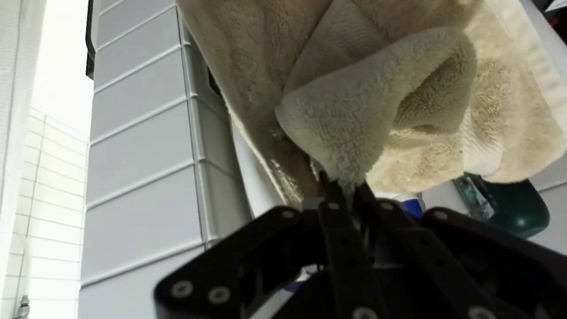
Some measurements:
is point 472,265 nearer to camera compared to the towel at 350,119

Yes

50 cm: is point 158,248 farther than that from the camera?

No

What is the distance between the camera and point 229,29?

16.4 cm

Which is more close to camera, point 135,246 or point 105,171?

Point 135,246

